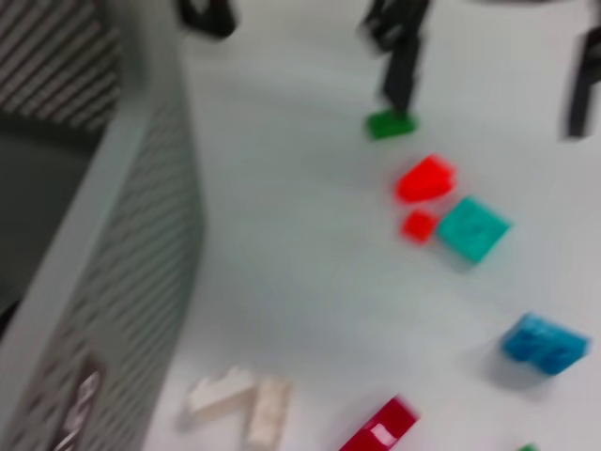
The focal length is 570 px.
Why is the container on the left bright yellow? It isn't yellow; the container on the left is grey.
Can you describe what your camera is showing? A blurry view of small colourful toy blocks scattered on a pale surface, with a grey perforated container on the left and dark gripper parts along the top.
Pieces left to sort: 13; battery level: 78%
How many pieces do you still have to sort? 13 pieces
I'd like the distance from the camera to pixel (396, 165). Use inches. 14.5
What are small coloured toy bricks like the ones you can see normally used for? They are normally used for building things in play.
How far is pixel (497, 102) from me, looking through this camera? Use inches. 15.9
